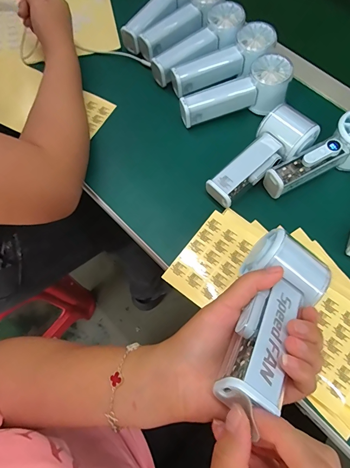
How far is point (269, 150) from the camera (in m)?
0.368
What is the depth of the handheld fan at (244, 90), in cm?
42.8
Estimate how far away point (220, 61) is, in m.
0.426
